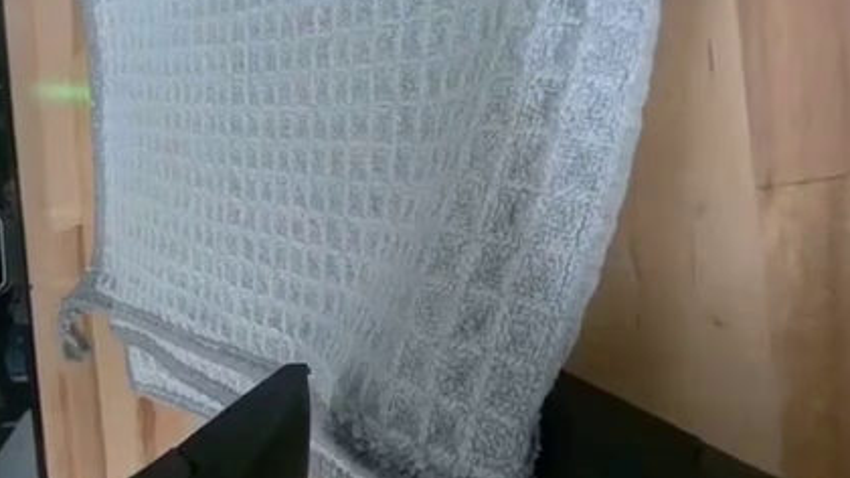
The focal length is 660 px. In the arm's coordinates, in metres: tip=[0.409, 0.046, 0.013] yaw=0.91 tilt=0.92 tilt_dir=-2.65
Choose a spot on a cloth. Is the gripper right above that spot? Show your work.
Cloth: pixel (371, 69)
Where the gripper would land: (420, 386)
Gap right in the picture ≈ -0.027 m
Gap up in the picture ≈ 0.060 m
Picture right, in the arm's axes = (cos(yaw), sin(yaw)) = (cos(0.91), sin(0.91)) = (0.614, 0.790)
Picture up, in the arm's axes = (-sin(yaw), cos(yaw)) = (-0.790, 0.614)
Move = gap right × picture right + gap up × picture up = -0.027 × (0.614, 0.790) + 0.060 × (-0.790, 0.614) = (-0.064, 0.016) m
Target = tip + move = (0.409, 0.046) + (-0.064, 0.016) = (0.345, 0.062) m
Distance to move = √((-0.064)² + 0.016²) = 0.066 m
Lined up (within 0.02 m)? 0.066 ≥ 0.02, so no
